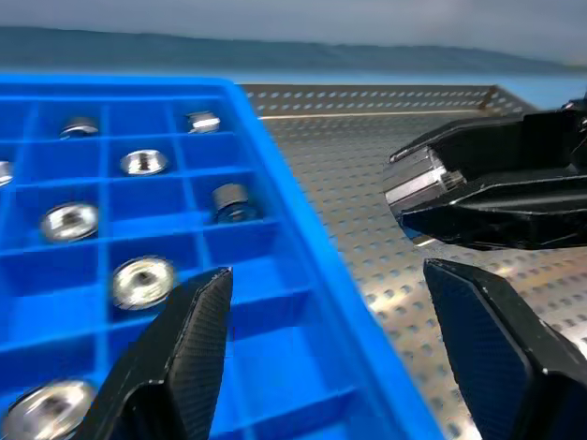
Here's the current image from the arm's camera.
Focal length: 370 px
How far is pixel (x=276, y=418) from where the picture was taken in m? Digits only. 0.149
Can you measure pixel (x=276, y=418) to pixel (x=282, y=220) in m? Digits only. 0.112
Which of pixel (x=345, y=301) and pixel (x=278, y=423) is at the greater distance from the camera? pixel (x=345, y=301)
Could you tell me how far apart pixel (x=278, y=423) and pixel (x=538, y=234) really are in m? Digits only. 0.123
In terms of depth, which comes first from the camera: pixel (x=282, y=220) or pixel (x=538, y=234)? pixel (x=538, y=234)
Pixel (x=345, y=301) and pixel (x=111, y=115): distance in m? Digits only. 0.249
